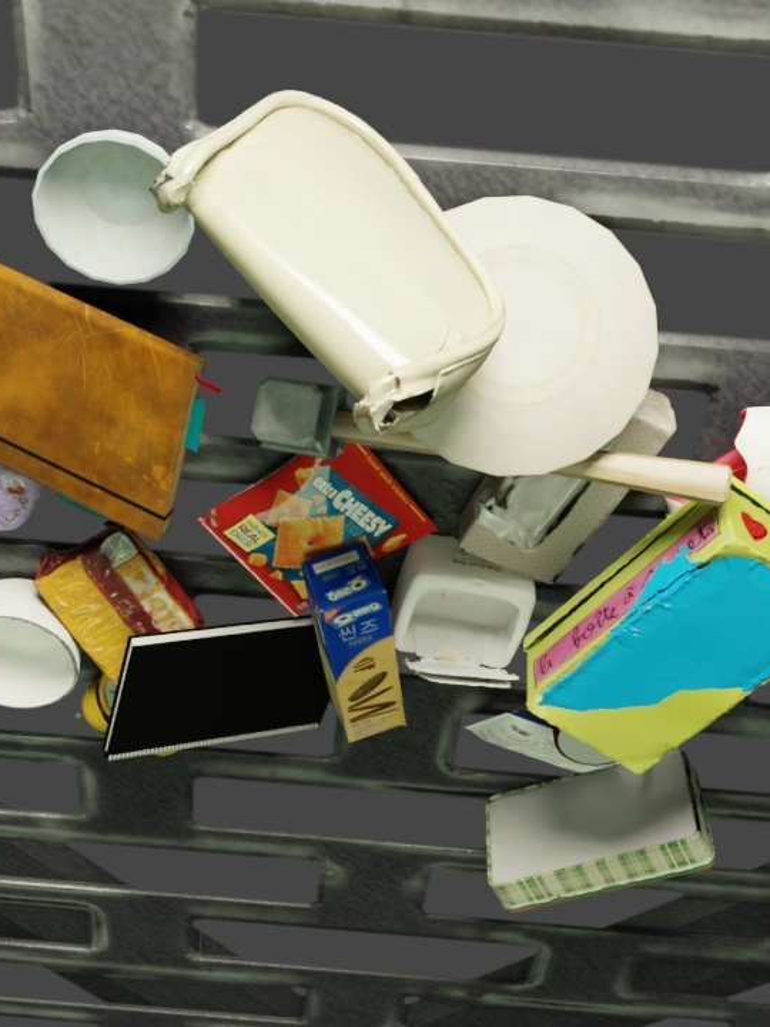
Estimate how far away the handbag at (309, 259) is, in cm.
79.1
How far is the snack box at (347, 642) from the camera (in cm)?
108.8
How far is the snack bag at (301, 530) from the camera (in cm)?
104.3
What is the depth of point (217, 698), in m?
1.121
